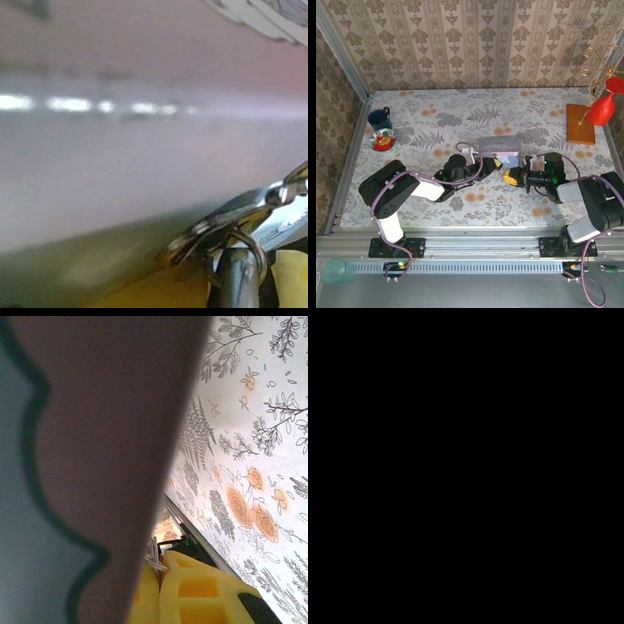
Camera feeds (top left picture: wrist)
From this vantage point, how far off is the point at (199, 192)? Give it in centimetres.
~6.4 centimetres
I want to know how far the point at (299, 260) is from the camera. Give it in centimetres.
~8.7 centimetres
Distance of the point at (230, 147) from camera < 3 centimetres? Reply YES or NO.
NO
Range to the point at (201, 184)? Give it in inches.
~2.4 inches
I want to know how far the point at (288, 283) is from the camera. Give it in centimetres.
~7.9 centimetres
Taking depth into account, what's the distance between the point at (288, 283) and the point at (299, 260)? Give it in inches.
~0.4 inches
